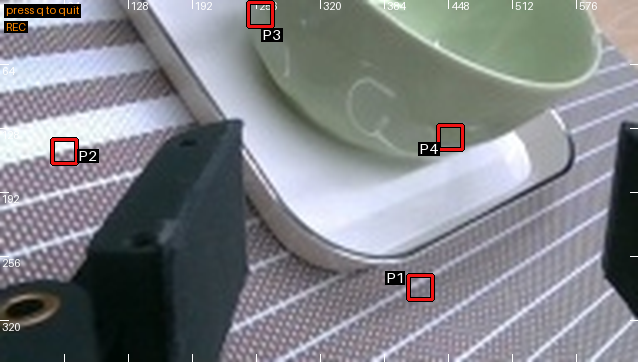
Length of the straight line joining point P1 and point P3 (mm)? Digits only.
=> 97
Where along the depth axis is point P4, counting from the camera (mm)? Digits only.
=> 216
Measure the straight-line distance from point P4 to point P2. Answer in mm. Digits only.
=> 109
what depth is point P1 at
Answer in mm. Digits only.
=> 227
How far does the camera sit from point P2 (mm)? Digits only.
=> 197
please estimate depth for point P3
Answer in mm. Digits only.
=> 217
